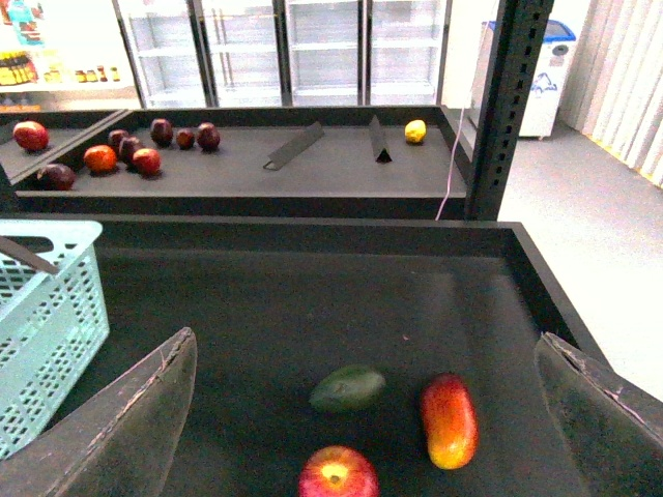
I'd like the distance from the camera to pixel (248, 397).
around 55.0 cm
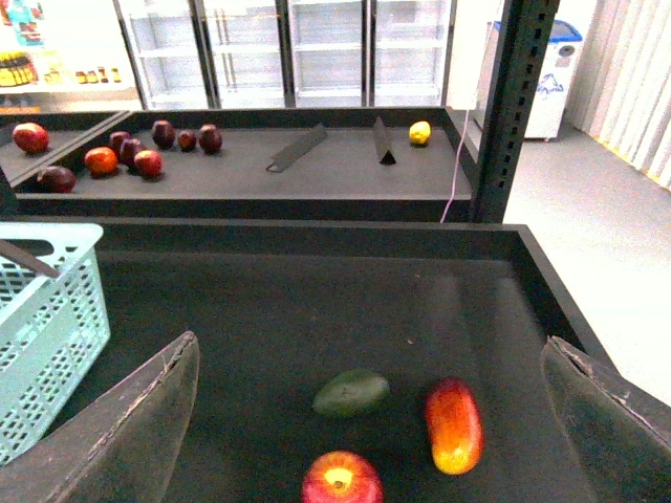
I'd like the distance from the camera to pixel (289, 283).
around 76.6 cm
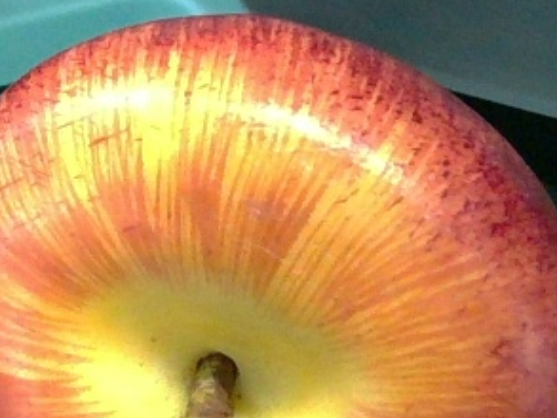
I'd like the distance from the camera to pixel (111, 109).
around 6.6 cm
